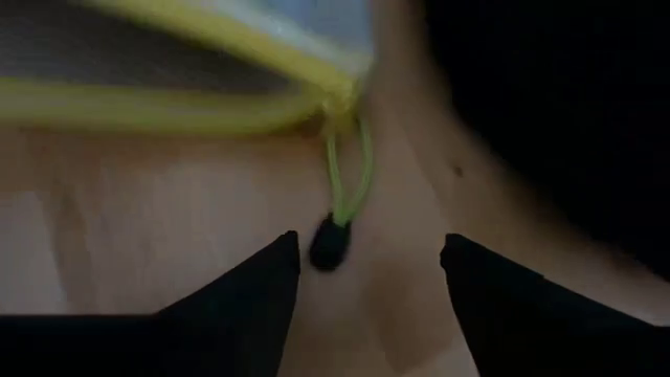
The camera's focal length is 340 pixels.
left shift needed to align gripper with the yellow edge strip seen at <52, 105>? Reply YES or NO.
YES.

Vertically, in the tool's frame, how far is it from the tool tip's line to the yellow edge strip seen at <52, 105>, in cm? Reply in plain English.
Nudge it 4.3 centimeters up.

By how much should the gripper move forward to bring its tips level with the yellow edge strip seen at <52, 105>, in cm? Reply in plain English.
Roughly 1.8 centimeters ahead of the tips.

